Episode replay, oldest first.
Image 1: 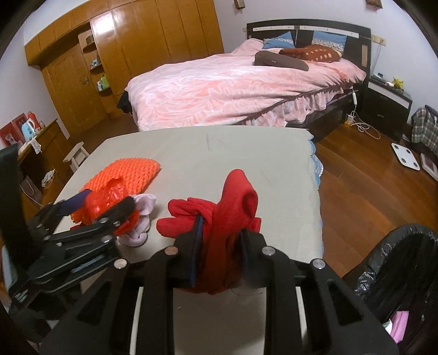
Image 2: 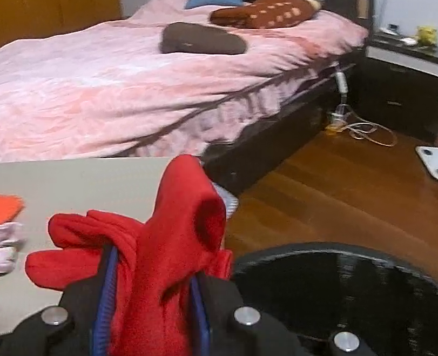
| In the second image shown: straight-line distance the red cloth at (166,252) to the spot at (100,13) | 371.4 cm. |
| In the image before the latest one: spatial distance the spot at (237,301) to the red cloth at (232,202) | 9.9 cm. |
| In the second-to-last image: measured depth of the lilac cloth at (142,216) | 18.0 cm. |
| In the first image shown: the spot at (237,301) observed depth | 12.2 cm. |
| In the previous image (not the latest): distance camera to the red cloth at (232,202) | 10.6 cm. |
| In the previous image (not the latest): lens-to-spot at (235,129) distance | 31.8 cm. |
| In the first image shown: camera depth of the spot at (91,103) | 225.5 cm. |
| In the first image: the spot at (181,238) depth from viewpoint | 8.8 cm. |
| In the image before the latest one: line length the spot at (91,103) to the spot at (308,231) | 362.5 cm. |
